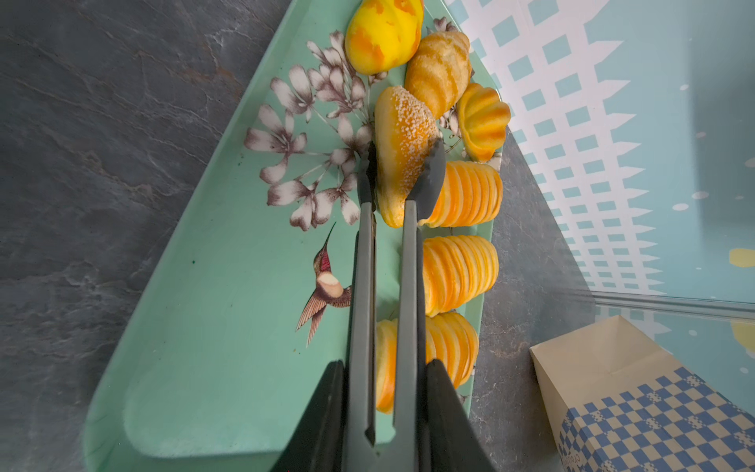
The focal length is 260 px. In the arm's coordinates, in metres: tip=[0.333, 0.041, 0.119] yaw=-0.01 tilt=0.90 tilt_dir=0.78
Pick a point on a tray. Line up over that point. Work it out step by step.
Tray: pixel (228, 327)
Spot straight below the gripper: (269, 327)
Offset right in the picture ≈ -0.024 m
Offset up in the picture ≈ 0.004 m
Picture right, in the arm's axes = (cos(yaw), sin(yaw)) = (cos(-0.01), sin(-0.01)) = (1.000, -0.010)
Picture up, in the arm's axes = (-sin(yaw), cos(yaw)) = (0.010, 1.000)
Move = offset right × picture right + offset up × picture up = -0.024 × (1.000, -0.010) + 0.004 × (0.010, 1.000) = (-0.024, 0.004) m
New position = tip + move = (0.333, 0.041) + (-0.024, 0.004) = (0.309, 0.045) m
Length of the move = √((-0.024)² + 0.004²) = 0.024 m
Lined up to begin with (within 0.02 m)? 0.024 ≥ 0.02, so no
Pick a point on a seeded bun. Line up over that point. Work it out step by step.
Seeded bun: pixel (402, 142)
Spot straight below the gripper: (269, 327)
Offset right in the picture ≈ 0.057 m
Offset up in the picture ≈ 0.114 m
Picture right, in the arm's axes = (cos(yaw), sin(yaw)) = (cos(-0.01), sin(-0.01)) = (1.000, -0.010)
Picture up, in the arm's axes = (-sin(yaw), cos(yaw)) = (0.010, 1.000)
Move = offset right × picture right + offset up × picture up = 0.057 × (1.000, -0.010) + 0.114 × (0.010, 1.000) = (0.058, 0.113) m
New position = tip + move = (0.333, 0.041) + (0.058, 0.113) = (0.391, 0.154) m
Length of the move = √(0.058² + 0.113²) = 0.127 m
Lined up to begin with (within 0.02 m)? 0.127 ≥ 0.02, so no
